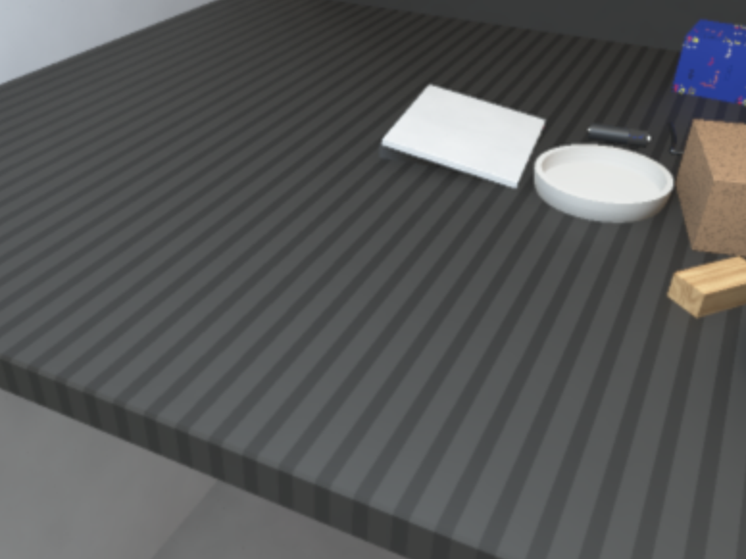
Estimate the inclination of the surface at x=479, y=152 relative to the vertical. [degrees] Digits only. 81
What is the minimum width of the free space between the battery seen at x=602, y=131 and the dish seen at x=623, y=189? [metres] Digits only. 0.047
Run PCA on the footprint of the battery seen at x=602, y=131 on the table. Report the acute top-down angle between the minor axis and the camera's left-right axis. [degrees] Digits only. 72
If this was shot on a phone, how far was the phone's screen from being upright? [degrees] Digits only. 33
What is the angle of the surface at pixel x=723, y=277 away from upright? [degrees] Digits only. 89
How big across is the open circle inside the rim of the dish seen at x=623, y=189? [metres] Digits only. 0.095
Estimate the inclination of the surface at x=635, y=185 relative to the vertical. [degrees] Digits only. 89
